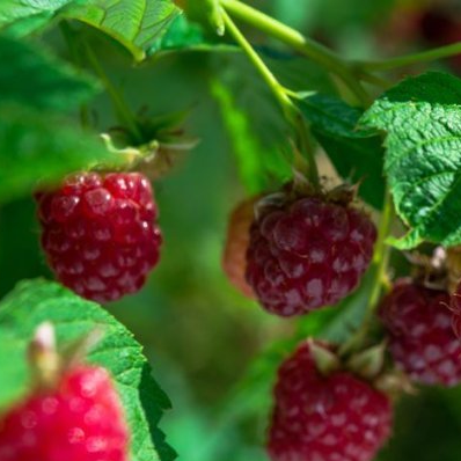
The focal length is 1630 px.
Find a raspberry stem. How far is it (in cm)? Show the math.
Position in the image: (283, 100)
Edges: (222, 7), (317, 188)
Size in the image = √((317 − 222)² + (188 − 7)²) = 204 px
True size ≈ 2.9 cm
Depth = focal length × true size / size in the image = 1630 × 2.9 / 204 = 23.2 cm
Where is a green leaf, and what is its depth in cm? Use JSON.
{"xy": [449, 161], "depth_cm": 21.2}
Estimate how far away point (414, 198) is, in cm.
21.0
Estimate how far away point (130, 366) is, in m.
0.207
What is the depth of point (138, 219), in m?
0.233
